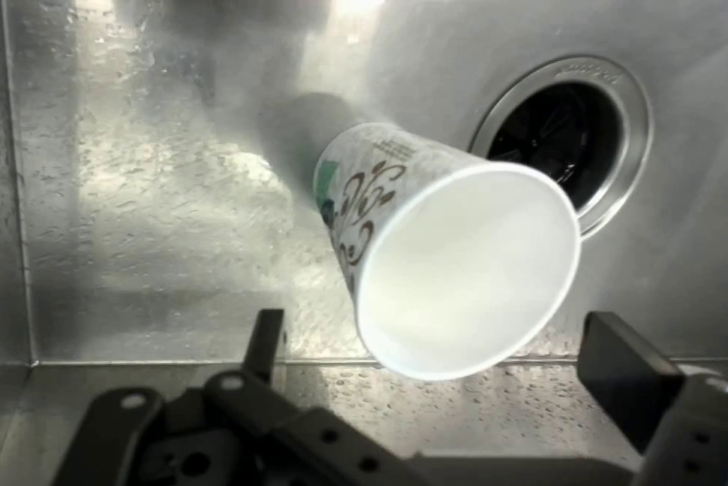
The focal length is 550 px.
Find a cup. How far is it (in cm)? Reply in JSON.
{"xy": [442, 264], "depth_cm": 22.0}
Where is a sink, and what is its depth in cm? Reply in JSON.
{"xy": [157, 255], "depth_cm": 28.0}
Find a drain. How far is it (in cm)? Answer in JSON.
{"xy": [558, 142], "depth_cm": 33.0}
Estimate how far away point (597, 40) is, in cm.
28.2
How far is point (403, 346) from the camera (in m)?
0.208
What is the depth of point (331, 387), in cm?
32.6
